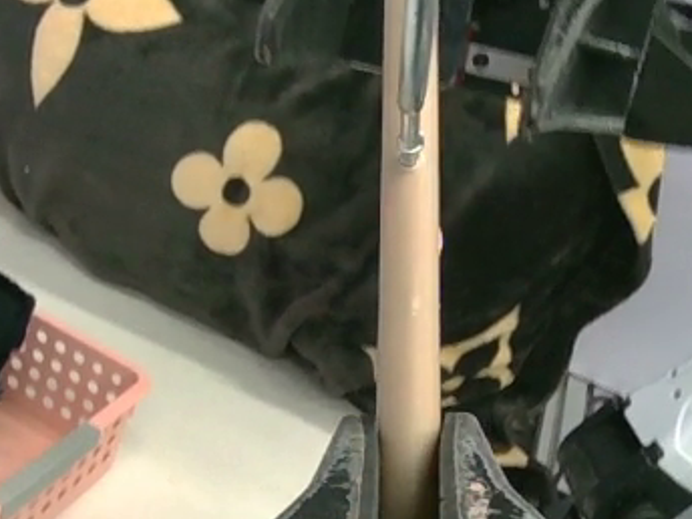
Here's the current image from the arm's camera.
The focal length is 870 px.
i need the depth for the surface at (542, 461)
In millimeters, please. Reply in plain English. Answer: The estimated depth of the surface at (542, 461) from the camera is 758 millimeters.
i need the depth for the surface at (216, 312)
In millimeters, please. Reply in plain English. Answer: The estimated depth of the surface at (216, 312) from the camera is 748 millimeters.
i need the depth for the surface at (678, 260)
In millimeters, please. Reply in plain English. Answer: The estimated depth of the surface at (678, 260) from the camera is 819 millimeters.
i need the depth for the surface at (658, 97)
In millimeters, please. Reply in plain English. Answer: The estimated depth of the surface at (658, 97) from the camera is 373 millimeters.
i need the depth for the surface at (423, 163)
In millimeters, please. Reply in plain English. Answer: The estimated depth of the surface at (423, 163) from the camera is 152 millimeters.
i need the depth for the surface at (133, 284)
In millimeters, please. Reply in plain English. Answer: The estimated depth of the surface at (133, 284) from the camera is 771 millimeters.
